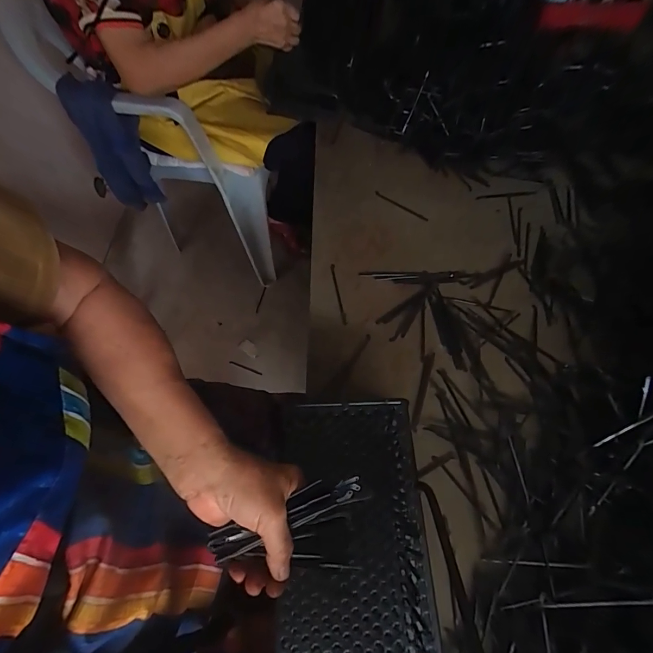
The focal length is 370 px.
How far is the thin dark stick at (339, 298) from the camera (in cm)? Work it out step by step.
Opposite edges: (331, 263), (345, 325)
Physical span ≈ 10.2 cm
Span in the image = √((345 − 331)² + (325 − 263)²) = 64 px
Depth = focal length × physical span ÷ span in the image = 370 × 10.2 ÷ 64 = 59.0 cm
